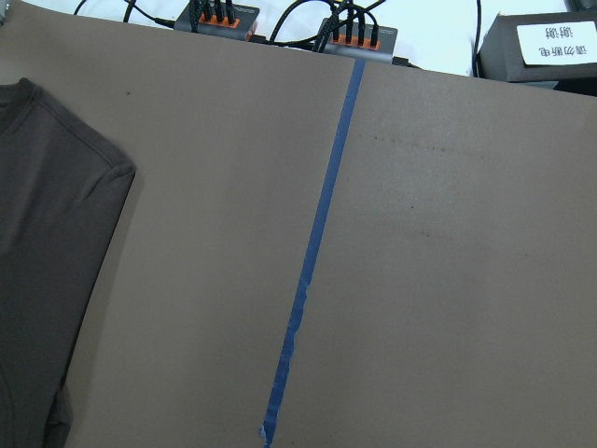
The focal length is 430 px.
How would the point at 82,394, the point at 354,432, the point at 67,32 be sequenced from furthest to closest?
the point at 67,32
the point at 82,394
the point at 354,432

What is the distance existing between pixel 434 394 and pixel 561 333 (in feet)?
0.370

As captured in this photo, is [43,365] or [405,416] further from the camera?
[43,365]

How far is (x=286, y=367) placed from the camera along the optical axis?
0.350 m

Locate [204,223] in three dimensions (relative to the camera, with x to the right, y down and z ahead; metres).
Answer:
(-0.085, 0.001, 0.388)

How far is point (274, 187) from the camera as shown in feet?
1.285

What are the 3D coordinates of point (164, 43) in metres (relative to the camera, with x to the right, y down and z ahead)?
(-0.138, -0.183, 0.440)

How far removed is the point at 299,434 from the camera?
0.337 m

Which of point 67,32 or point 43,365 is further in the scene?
point 67,32

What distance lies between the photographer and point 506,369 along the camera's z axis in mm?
339

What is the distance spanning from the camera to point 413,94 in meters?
0.405

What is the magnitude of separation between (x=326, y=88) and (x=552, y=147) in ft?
0.692

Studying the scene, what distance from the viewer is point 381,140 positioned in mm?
395

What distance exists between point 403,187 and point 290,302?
0.465ft

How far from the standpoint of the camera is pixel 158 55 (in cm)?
43.7

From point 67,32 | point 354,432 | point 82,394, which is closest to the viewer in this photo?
point 354,432

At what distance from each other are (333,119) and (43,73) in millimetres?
303

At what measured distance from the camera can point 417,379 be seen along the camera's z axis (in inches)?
13.42

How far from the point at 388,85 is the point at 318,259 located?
0.180m

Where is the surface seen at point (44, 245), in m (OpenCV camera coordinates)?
(-0.233, 0.021, 0.393)

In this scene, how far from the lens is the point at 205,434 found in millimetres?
342

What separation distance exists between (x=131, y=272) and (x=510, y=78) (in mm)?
415

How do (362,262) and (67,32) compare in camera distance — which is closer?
(362,262)
